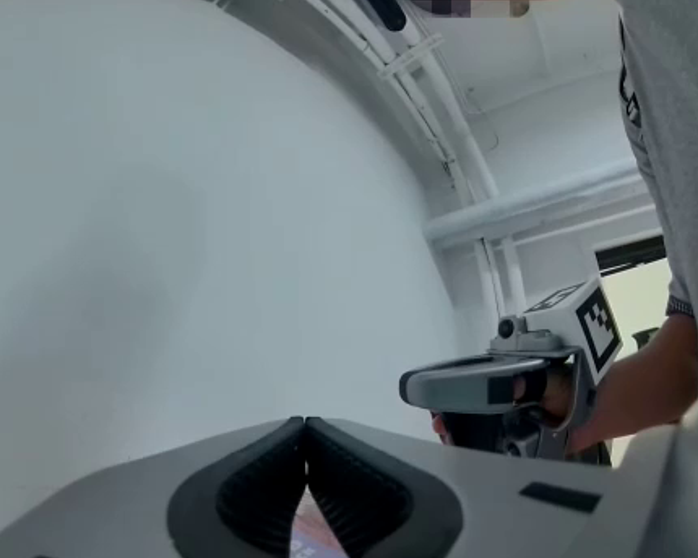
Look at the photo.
* **camera proximity the spot at pixel 241,420 vs the spot at pixel 289,83:** The spot at pixel 241,420.
* **depth at the spot at pixel 512,287:** 62.7 inches.
* **the spot at pixel 294,203 z distance from camera:** 25.7 inches.
* **the spot at pixel 213,174 distance from viewpoint:** 18.2 inches.
* **measured depth of the spot at pixel 314,122:** 32.7 inches.
